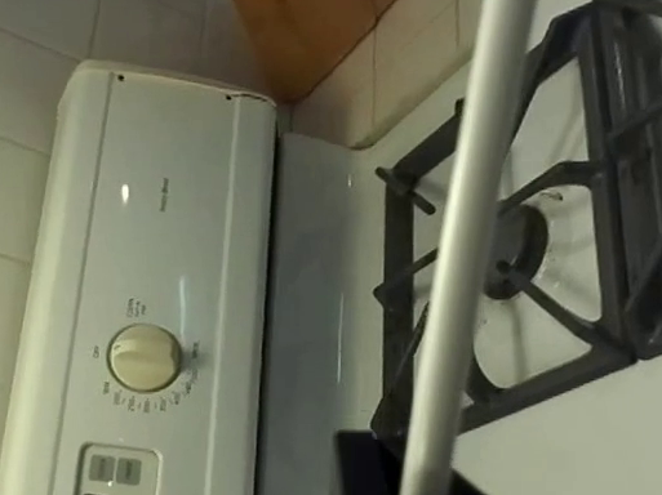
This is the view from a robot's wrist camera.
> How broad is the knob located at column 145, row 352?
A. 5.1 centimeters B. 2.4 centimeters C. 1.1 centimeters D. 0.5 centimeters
A.
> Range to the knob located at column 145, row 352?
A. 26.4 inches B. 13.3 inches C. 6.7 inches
A.
